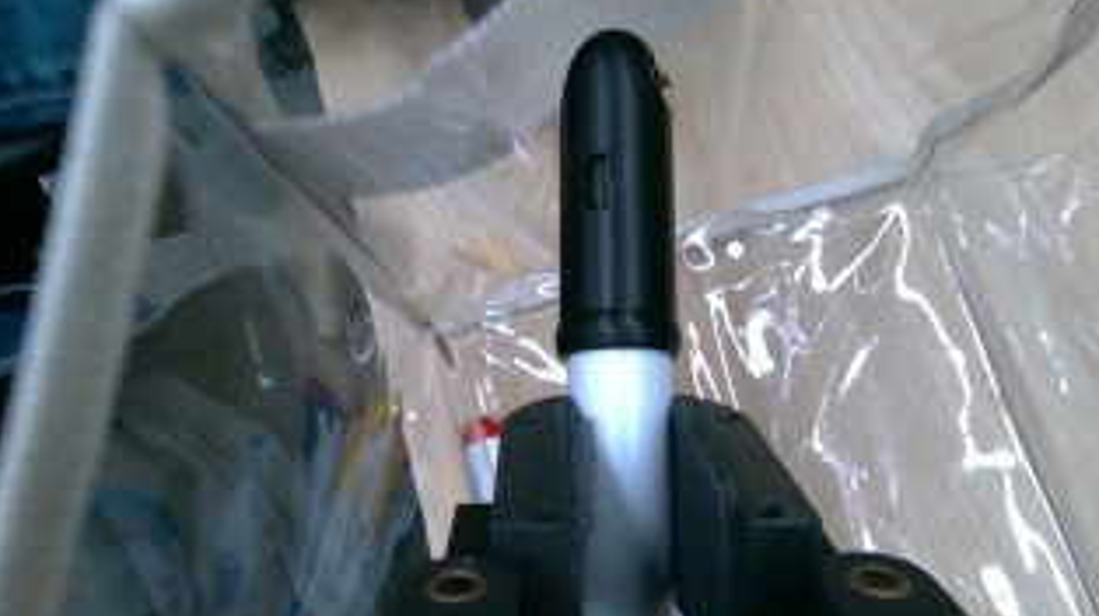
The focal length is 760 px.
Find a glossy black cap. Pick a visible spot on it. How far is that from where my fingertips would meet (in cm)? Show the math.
Where the fingertips would meet: at (615, 450), depth ≈ 11.2 cm
Glossy black cap: at (614, 113), depth ≈ 11.2 cm
Forward = object depth - fingertip depth = 11.2 - 11.2 = 0.0 cm
Right of the fingertips ≈ 0.0 cm
Down from the fingertips ≈ -5.0 cm
Distance = √(forward² + right² + down²) = √(0.0² + 0.0² + (-5.0)²) = 5.0 cm
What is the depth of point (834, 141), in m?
0.29
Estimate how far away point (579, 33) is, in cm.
14.5
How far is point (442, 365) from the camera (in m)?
0.29
